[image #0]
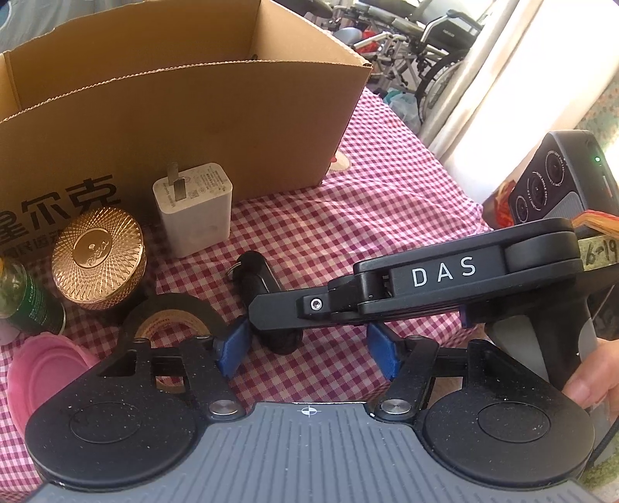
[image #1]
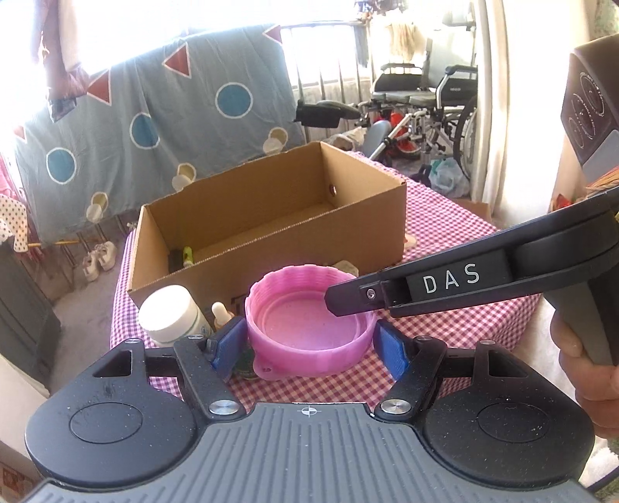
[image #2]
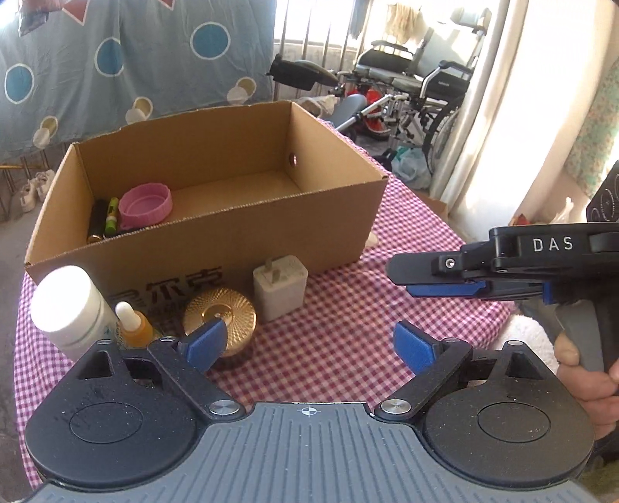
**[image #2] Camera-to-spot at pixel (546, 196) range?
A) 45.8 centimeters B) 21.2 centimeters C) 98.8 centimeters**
C)

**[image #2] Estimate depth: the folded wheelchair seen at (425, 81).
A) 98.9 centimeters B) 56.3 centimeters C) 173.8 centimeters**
A)

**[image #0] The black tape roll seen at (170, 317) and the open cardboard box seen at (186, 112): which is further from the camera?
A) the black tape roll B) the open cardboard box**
A)

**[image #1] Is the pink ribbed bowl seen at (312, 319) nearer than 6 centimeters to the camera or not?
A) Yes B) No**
B)

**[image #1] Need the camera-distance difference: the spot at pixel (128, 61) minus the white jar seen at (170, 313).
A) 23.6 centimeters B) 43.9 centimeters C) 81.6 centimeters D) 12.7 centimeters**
C)

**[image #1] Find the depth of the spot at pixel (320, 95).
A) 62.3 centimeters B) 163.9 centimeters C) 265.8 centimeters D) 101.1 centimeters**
B)

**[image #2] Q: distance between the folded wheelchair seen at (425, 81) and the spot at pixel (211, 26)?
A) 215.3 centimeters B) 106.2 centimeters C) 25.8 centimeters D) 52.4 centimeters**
B)

